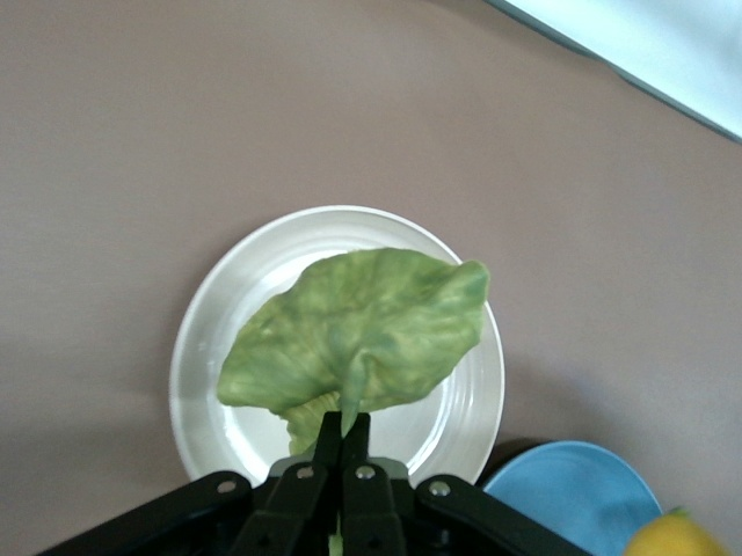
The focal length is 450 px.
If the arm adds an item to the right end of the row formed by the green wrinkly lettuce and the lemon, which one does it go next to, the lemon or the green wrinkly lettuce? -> the lemon
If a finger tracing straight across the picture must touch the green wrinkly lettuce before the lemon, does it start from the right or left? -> left
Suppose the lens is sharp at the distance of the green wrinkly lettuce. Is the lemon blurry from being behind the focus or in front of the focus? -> behind the focus
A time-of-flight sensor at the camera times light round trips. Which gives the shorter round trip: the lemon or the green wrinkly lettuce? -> the green wrinkly lettuce
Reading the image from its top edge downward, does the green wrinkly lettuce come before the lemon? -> yes
